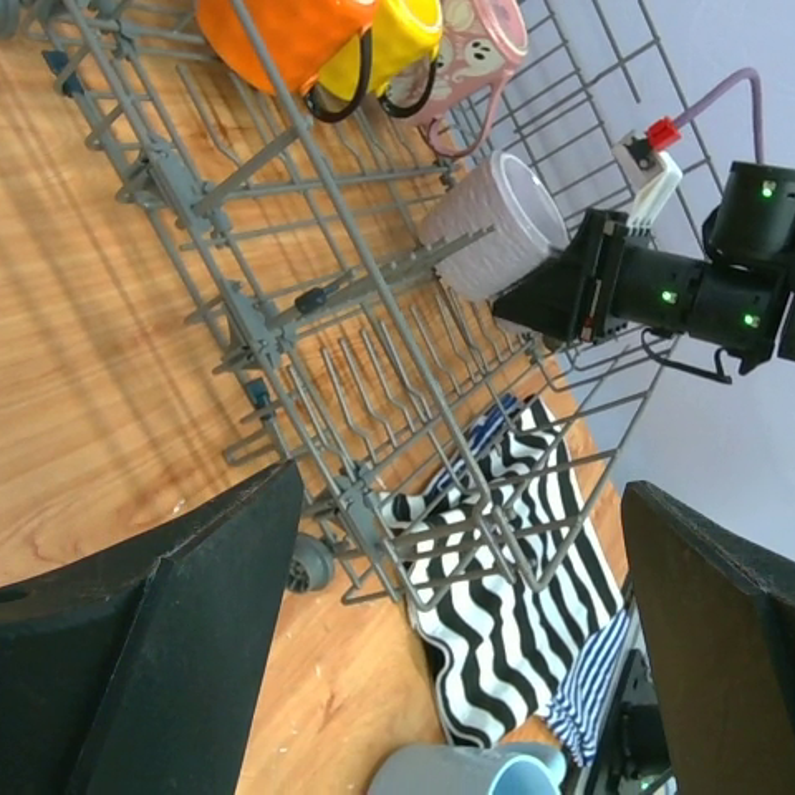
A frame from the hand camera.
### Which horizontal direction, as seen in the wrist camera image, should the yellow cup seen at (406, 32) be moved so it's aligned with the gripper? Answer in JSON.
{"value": "right"}

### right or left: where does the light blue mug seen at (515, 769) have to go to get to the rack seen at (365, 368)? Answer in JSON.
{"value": "left"}

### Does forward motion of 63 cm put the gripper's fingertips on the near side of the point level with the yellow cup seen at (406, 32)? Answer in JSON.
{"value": false}

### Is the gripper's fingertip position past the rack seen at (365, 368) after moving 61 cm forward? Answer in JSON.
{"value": true}

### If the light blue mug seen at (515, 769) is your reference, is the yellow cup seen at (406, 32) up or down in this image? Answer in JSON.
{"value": "up"}

